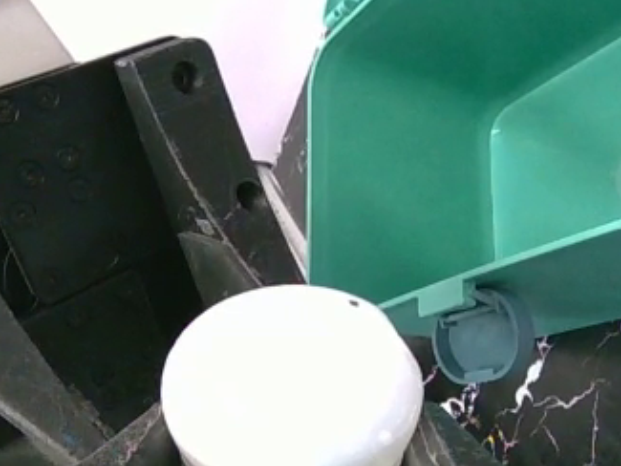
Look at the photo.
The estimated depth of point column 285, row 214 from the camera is 724 millimetres.
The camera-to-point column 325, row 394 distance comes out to 122 millimetres.
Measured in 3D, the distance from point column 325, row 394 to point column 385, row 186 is 303 millimetres.
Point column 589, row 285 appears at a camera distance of 281 millimetres.
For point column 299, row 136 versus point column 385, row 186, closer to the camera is point column 385, row 186.
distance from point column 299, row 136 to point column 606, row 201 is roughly 392 millimetres
